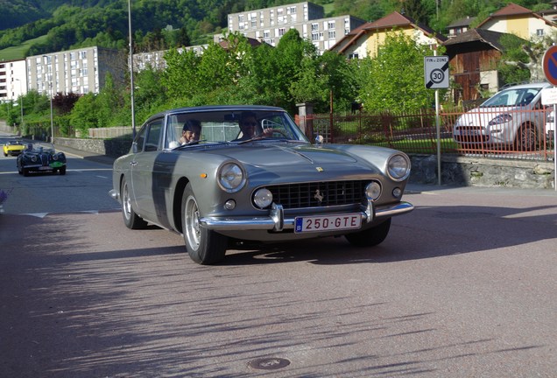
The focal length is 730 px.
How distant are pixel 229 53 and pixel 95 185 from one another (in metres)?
25.8

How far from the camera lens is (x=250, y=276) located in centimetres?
635

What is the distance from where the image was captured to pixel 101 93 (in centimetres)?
7706

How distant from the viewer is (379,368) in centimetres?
378

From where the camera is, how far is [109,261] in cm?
752

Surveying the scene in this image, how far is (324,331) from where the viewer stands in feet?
14.8

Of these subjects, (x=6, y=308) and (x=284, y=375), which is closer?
(x=284, y=375)

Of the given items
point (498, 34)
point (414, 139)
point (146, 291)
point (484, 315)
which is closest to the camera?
point (484, 315)

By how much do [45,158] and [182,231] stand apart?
77.1 ft

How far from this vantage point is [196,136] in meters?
7.95

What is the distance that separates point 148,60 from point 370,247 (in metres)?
65.5

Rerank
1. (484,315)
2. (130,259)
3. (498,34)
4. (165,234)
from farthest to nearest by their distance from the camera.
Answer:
(498,34) > (165,234) > (130,259) > (484,315)

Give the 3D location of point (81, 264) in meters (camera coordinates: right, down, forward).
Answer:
(-1.97, 0.76, 7.38)

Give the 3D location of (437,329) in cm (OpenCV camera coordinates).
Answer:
(97, 86, 448)

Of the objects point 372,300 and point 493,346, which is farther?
point 372,300

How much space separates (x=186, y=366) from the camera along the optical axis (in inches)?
155

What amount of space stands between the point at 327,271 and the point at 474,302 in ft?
5.25

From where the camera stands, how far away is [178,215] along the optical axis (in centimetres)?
736

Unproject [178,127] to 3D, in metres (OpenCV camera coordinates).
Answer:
(-1.10, -0.68, 8.09)

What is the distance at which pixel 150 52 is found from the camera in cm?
7031

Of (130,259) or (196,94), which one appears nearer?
(130,259)

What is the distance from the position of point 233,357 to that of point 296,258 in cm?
316

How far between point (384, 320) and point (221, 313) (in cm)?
113
